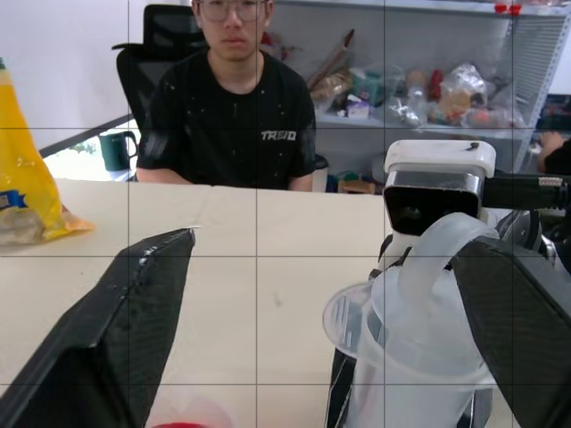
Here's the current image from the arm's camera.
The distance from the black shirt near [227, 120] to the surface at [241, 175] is 14.8 cm.
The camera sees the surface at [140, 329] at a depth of 6.6 cm.
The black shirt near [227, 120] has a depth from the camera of 88.4 cm.
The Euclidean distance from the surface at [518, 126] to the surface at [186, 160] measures 134.8 cm.
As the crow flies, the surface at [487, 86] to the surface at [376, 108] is 46.5 cm.
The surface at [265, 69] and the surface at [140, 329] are 91.0 cm apart.
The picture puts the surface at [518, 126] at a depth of 143.1 cm.
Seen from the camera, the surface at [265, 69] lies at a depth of 88.6 cm.
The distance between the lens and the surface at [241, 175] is 94.6 cm.
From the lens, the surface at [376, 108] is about 154.1 cm away.
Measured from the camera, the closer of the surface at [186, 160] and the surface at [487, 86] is the surface at [186, 160].
